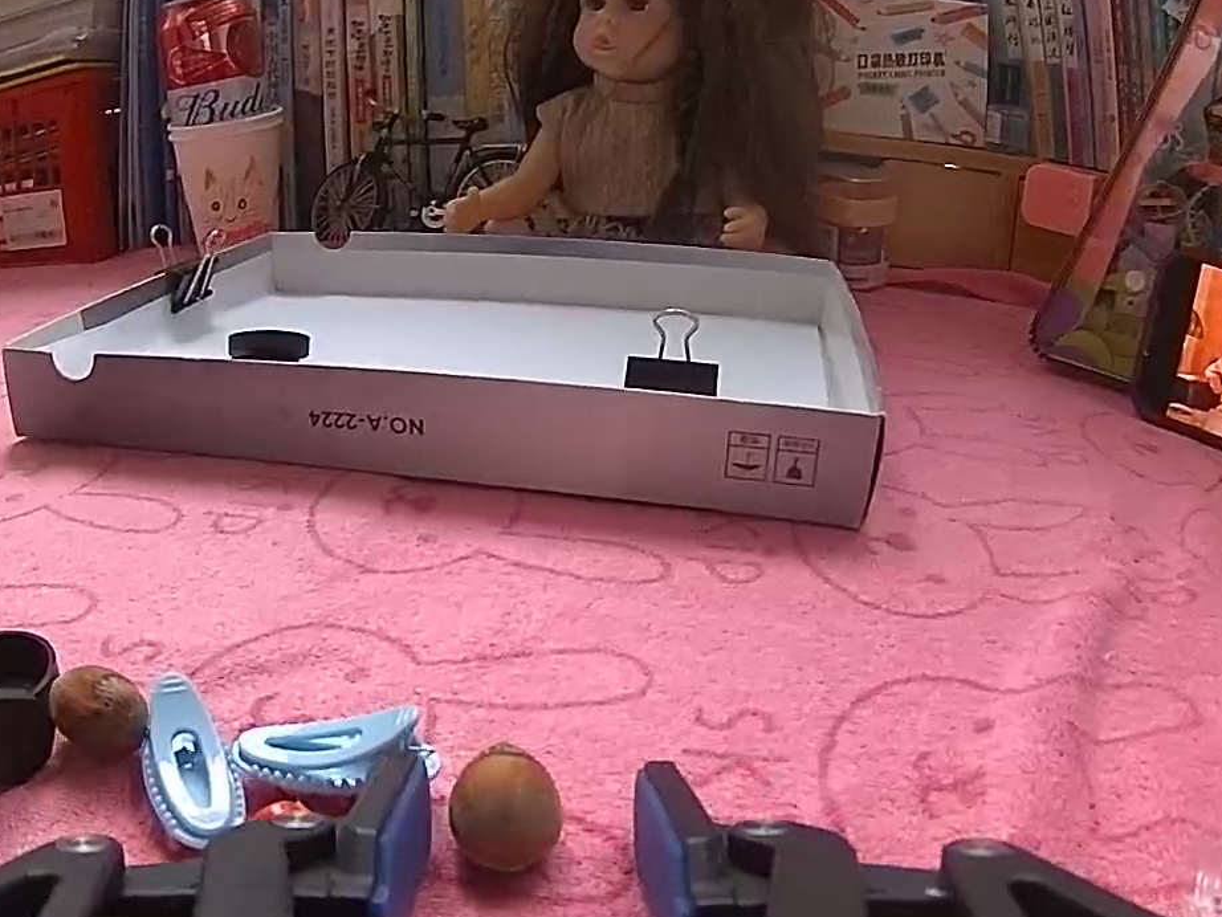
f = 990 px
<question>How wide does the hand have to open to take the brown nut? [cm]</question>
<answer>1.9 centimeters</answer>
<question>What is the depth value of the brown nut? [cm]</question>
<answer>15.8 centimeters</answer>
